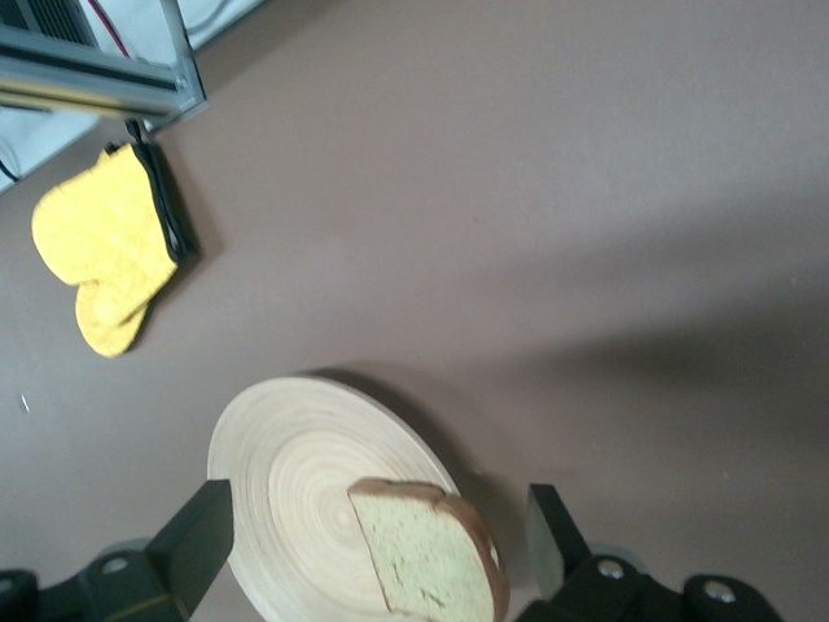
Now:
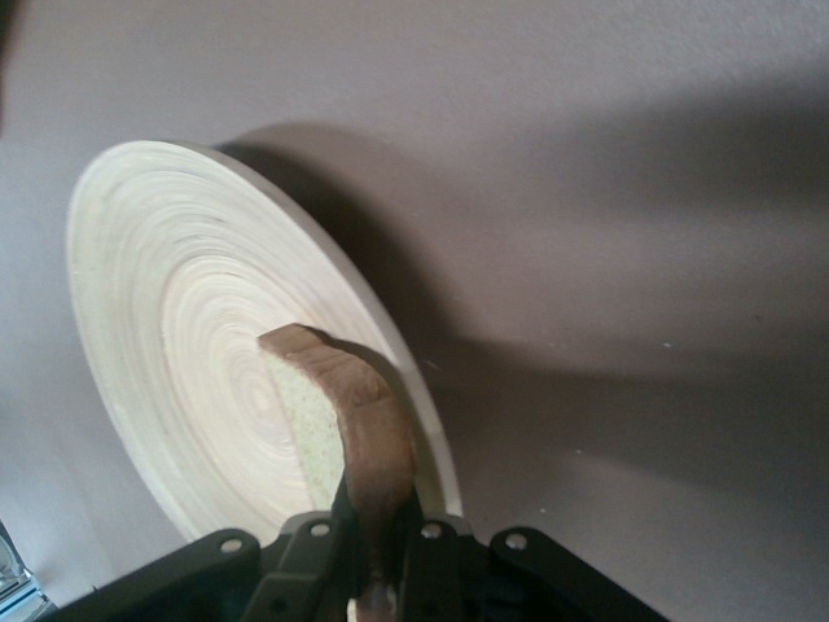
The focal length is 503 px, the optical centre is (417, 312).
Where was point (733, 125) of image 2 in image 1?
[595, 353]
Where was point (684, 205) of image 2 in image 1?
[584, 384]
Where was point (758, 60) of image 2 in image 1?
[598, 330]
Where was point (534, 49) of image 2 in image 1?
[509, 321]
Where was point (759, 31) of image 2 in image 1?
[596, 320]
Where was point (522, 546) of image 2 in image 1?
on the gripper
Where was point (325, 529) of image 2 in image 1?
on the gripper
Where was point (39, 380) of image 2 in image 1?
[106, 538]
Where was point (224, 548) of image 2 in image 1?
on the gripper
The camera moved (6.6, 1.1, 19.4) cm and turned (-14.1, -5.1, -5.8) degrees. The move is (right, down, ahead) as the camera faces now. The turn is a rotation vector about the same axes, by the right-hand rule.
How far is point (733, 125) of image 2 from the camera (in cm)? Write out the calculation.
Same point in image 1: (595, 353)
Lens distortion: small
With the camera's turn undone = (595, 353) rotated by (14.1, 5.1, 5.8) degrees = (650, 249)
Disparity in y = 249 - 125 = 124 px
Pixels from centre = 249 - 312 = -63 px
Depth = (focal length * move down - pixels from centre * move ahead) / disparity = (503 * 1.1 - (-63) * 19.4) / 124 = (553.3 - (-1222.2)) / 124 = 1775.5 / 124 = 14.3 cm
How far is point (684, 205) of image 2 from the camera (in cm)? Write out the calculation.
Same point in image 1: (584, 384)
Lens distortion: small
With the camera's turn undone = (584, 384) rotated by (14.1, 5.1, 5.8) degrees = (632, 279)
Disparity in y = 279 - 205 = 74 px
Pixels from centre = 279 - 312 = -33 px
Depth = (focal length * move down - pixels from centre * move ahead) / disparity = (503 * 1.1 - (-33) * 19.4) / 74 = (553.3 - (-640.2)) / 74 = 1193.5 / 74 = 16.1 cm
